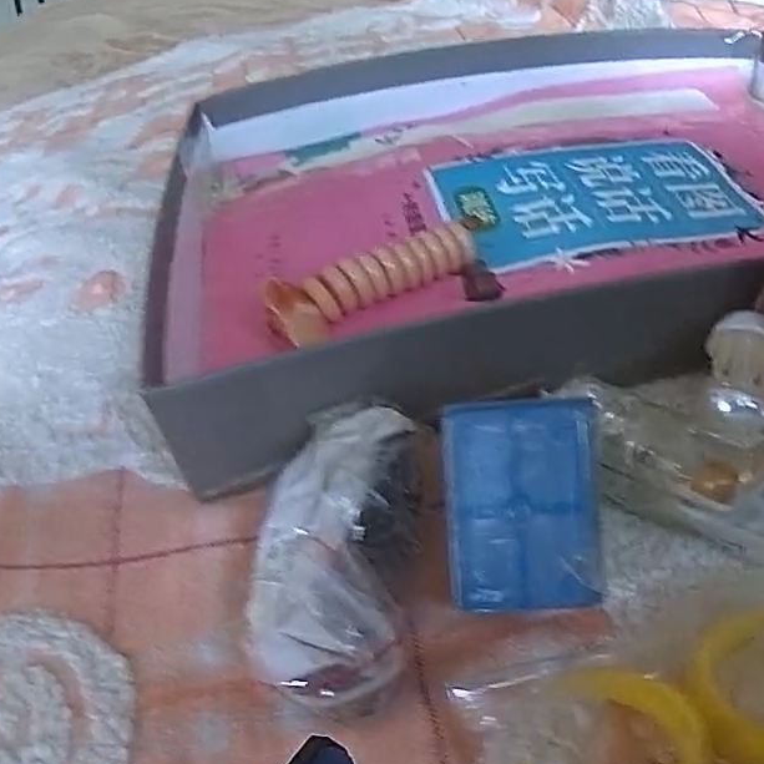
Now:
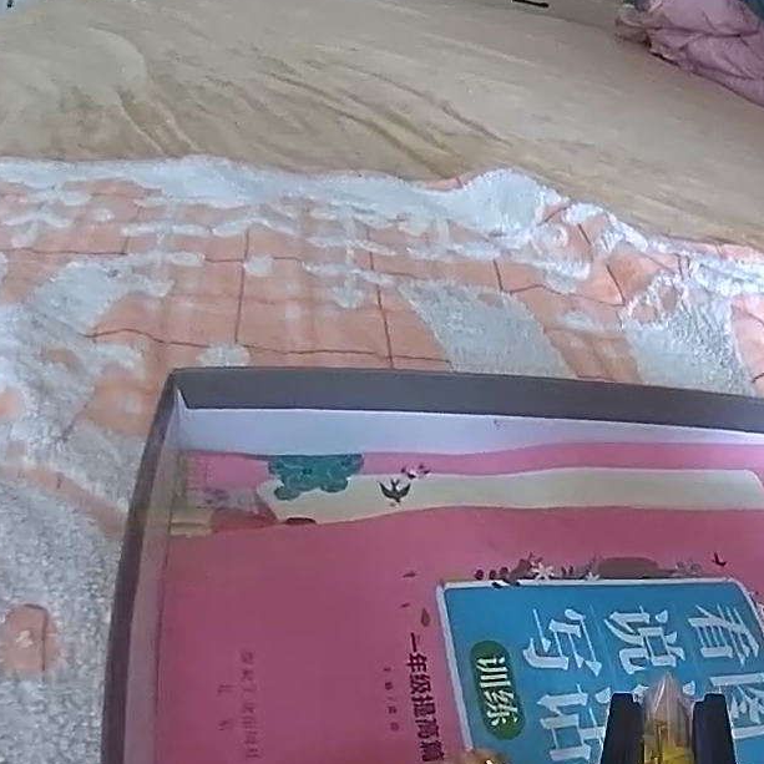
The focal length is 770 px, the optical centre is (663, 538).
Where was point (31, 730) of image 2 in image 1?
[102, 333]
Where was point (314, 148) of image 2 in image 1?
[288, 14]
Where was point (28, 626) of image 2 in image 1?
[100, 282]
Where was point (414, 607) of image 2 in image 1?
[406, 182]
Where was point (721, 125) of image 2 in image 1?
out of view
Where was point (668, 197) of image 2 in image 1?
out of view
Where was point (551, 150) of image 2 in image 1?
out of view
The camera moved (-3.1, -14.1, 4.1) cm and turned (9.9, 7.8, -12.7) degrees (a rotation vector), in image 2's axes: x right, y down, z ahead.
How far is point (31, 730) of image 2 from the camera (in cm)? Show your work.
Same point in image 1: (102, 333)
Lens distortion: too large to triangulate
Depth ≈ 16.1 cm
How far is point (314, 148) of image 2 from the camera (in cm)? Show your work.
Same point in image 1: (288, 14)
Lens distortion: too large to triangulate
Depth ≈ 49.5 cm
